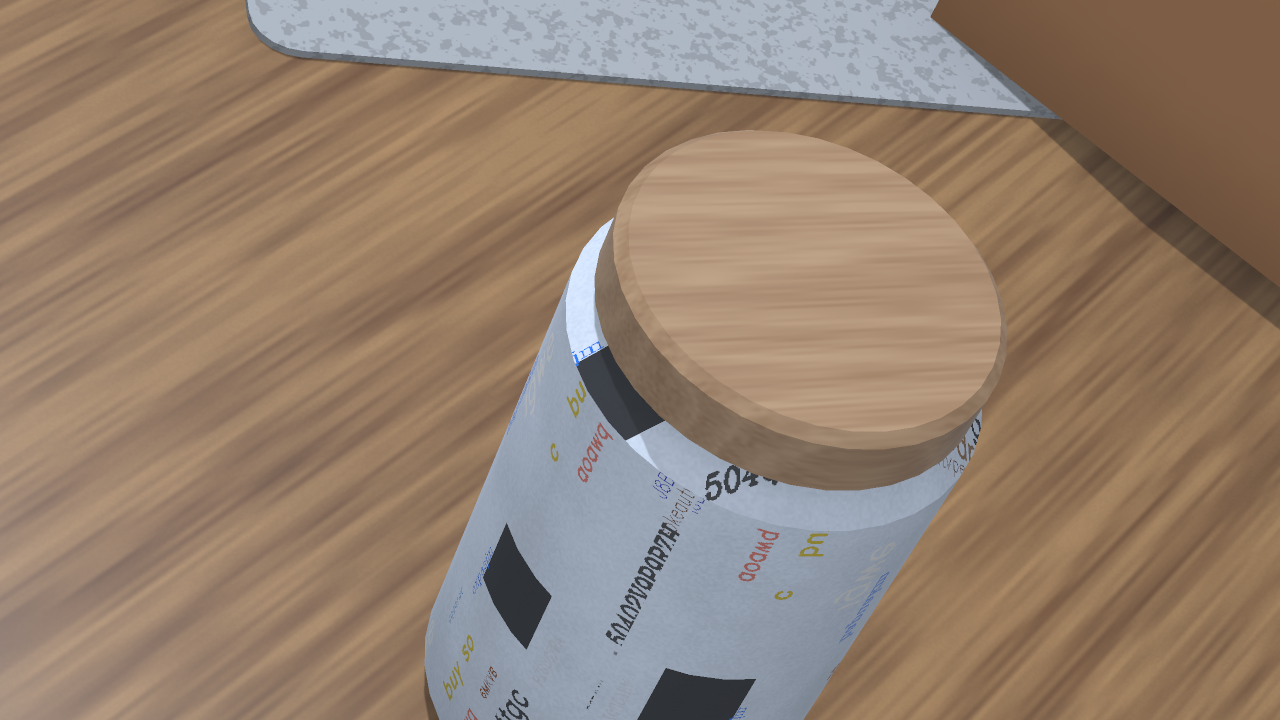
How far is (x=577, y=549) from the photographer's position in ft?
1.406

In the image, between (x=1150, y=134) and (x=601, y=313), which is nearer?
(x=601, y=313)

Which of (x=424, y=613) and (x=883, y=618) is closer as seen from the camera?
(x=424, y=613)

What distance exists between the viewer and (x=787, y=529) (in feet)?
1.332

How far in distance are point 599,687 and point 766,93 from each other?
235 mm

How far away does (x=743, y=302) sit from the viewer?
0.406m

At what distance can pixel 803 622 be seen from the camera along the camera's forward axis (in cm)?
43.0

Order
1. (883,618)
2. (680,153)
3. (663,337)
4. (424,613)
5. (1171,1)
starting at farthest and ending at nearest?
1. (1171,1)
2. (883,618)
3. (424,613)
4. (680,153)
5. (663,337)

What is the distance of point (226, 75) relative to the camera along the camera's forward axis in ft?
1.933

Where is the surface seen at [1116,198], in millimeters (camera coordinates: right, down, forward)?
(124, -42, 656)

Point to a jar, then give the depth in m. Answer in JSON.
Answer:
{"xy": [721, 443], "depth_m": 0.399}

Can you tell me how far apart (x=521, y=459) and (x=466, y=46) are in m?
0.202

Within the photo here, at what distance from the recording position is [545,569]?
438 millimetres

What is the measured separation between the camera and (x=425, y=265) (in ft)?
1.869

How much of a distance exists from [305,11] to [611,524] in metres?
0.232

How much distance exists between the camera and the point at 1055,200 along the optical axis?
648 millimetres

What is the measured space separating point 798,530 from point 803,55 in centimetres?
26.8

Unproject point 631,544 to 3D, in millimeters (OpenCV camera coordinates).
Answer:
(-1, 31, 419)
